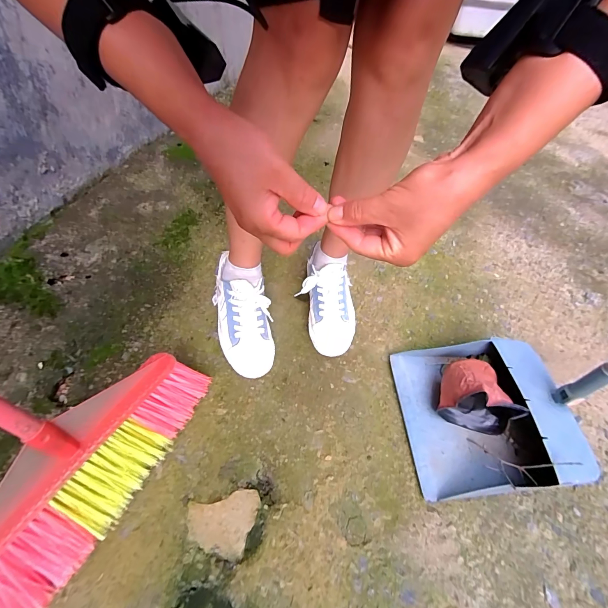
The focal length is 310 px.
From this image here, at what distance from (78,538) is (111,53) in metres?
0.495

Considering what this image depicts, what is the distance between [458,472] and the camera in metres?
0.491

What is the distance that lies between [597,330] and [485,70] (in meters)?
0.742

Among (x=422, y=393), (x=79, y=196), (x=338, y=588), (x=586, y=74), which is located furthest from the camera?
(x=79, y=196)

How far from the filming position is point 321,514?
453mm

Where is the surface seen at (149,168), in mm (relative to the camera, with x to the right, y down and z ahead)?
(-412, -361, 832)

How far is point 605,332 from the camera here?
70.3 cm

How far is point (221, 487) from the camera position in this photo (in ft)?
1.514

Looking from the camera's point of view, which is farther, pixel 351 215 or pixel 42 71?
pixel 42 71

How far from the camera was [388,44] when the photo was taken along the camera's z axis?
13.30 inches

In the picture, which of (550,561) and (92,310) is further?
(92,310)

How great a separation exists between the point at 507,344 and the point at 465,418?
0.148 metres

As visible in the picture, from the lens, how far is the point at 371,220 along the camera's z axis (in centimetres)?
24.8

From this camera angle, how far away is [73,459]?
36.8 cm

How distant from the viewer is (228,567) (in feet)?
1.337

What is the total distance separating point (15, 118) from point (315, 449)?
77.2 centimetres

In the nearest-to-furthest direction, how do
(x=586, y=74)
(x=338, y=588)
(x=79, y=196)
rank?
(x=586, y=74), (x=338, y=588), (x=79, y=196)

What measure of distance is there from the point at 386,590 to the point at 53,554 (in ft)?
1.331

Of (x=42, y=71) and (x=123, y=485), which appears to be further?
(x=42, y=71)

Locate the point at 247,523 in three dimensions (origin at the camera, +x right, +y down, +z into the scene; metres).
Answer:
(-0.080, 0.308, 0.437)

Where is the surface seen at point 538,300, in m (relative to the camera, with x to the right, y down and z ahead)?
(0.561, -0.008, 0.748)

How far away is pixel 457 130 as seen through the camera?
4.065 ft

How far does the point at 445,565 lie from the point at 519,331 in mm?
480
